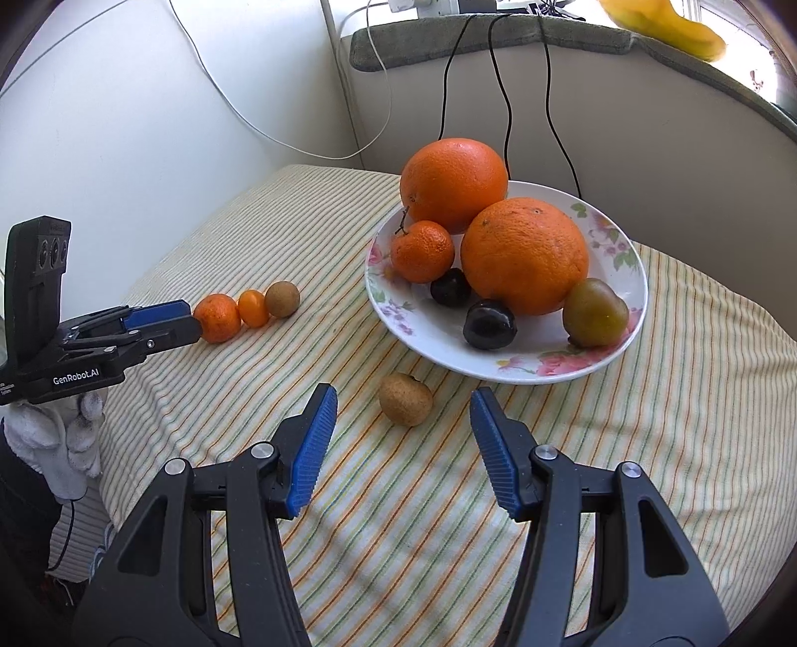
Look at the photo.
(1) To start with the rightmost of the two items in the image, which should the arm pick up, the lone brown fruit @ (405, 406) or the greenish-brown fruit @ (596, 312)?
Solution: the greenish-brown fruit
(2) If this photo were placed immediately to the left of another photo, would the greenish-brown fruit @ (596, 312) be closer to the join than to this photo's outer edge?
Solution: yes
